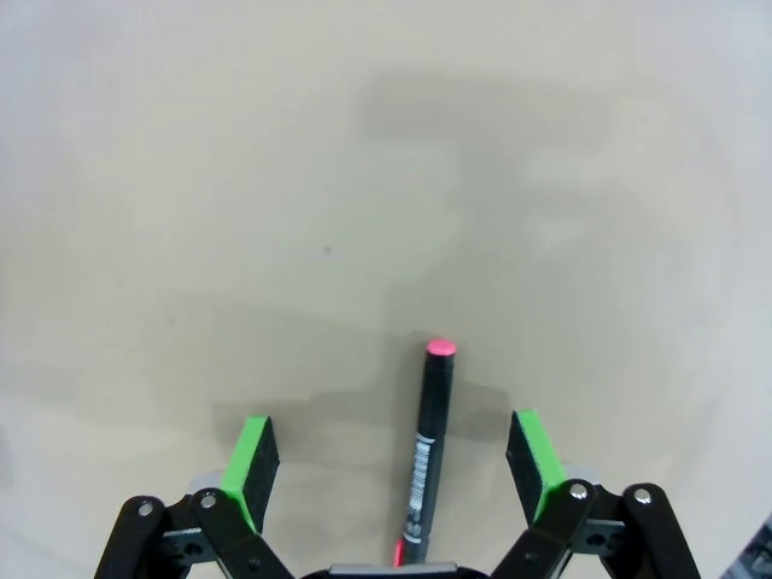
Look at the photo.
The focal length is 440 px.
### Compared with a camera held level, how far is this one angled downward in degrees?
74

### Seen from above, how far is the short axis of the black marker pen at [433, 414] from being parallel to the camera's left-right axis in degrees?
9

